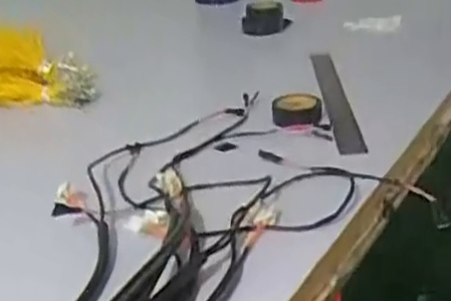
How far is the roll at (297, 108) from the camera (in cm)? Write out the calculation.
Edge pixels: (271, 112), (322, 107)
True size ≈ 4.9 cm
Size in the image = √((322 - 271)² + (112 - 107)²) = 51 px
Focal length ≈ 650 px
Depth = focal length · true size / size in the image = 650 · 4.9 / 51 = 62.5 cm
